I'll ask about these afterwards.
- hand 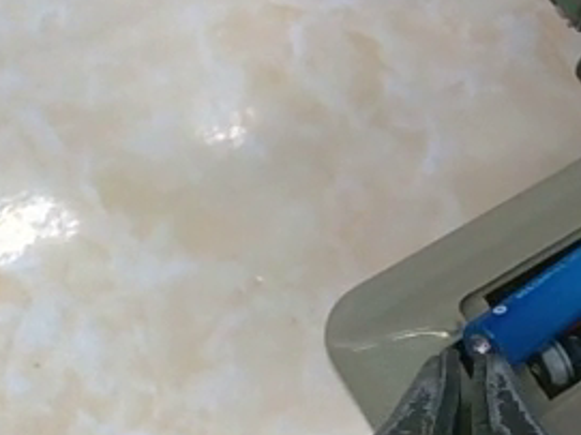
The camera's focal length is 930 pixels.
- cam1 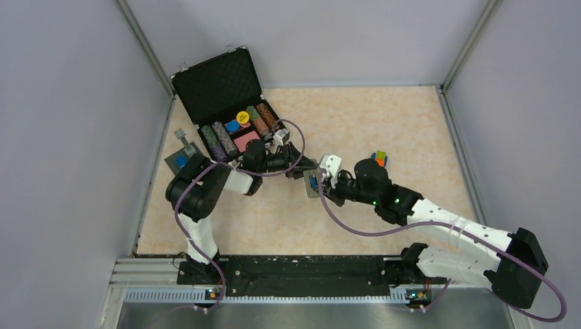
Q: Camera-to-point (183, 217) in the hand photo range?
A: About 33.6 cm.
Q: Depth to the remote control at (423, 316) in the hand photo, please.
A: About 15.9 cm.
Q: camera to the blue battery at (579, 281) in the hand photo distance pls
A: About 15.2 cm.
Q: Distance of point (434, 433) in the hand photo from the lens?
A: About 10.8 cm.
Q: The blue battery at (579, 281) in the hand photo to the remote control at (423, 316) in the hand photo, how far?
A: About 2.8 cm.
